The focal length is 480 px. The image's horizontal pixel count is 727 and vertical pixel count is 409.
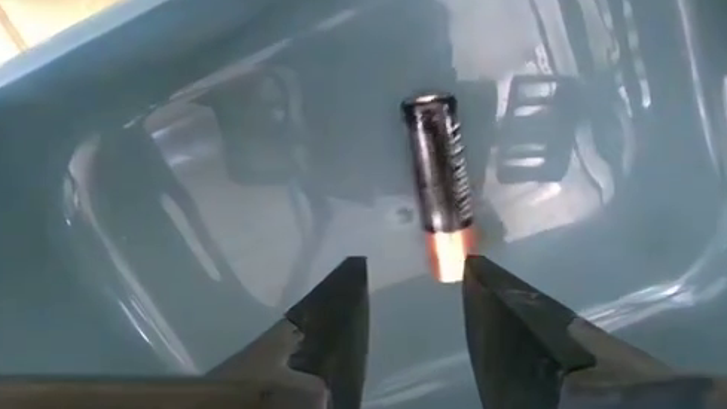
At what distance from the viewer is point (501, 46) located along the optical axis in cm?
11.7

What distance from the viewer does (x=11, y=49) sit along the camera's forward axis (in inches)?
4.79

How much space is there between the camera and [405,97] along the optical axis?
0.12 m

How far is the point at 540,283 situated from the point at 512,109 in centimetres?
5.4

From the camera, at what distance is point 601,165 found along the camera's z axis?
12.8cm

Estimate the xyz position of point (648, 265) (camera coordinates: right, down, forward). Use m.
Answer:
(0.083, 0.018, 0.139)

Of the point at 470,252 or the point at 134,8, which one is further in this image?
the point at 470,252

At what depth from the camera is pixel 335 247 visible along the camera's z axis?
0.14 m

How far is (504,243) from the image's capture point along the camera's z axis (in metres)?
0.14

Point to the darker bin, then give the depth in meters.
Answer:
(182, 223), 0.142 meters

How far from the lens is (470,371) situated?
0.15m

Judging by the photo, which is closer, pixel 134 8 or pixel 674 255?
pixel 134 8

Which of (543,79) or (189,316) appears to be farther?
(189,316)

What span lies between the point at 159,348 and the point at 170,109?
79 millimetres

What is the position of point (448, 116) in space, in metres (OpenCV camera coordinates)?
(0.021, -0.022, 0.118)

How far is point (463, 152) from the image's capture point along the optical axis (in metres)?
0.13

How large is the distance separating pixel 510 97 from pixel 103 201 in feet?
0.39

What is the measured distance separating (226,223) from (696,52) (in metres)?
0.13
